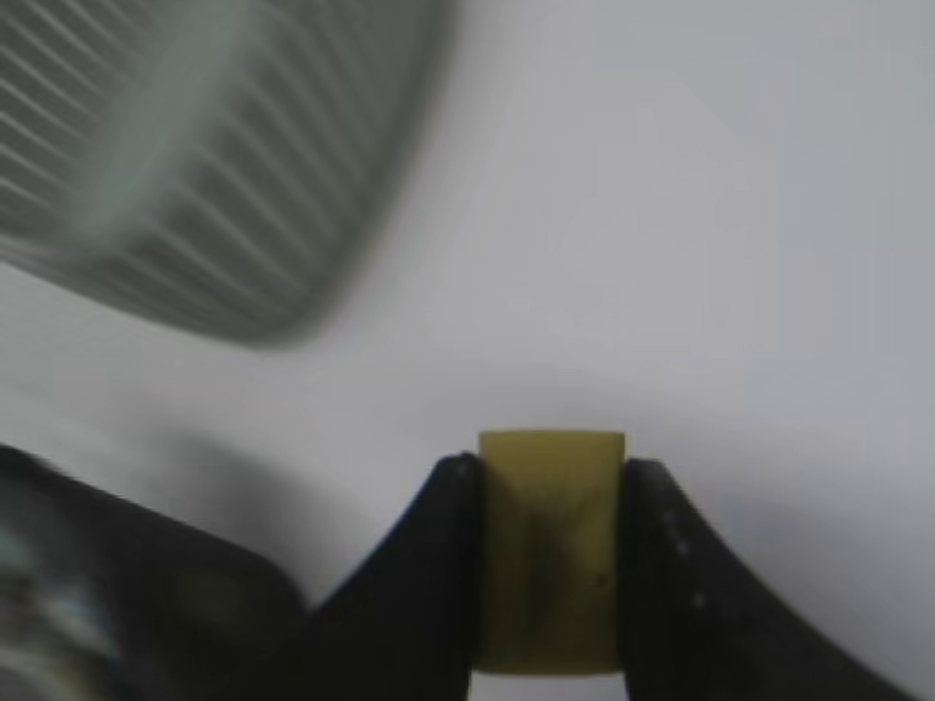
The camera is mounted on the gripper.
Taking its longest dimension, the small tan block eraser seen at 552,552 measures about 3 centimetres.
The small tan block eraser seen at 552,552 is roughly 2 centimetres across.
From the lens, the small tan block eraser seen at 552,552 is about 11 centimetres away.
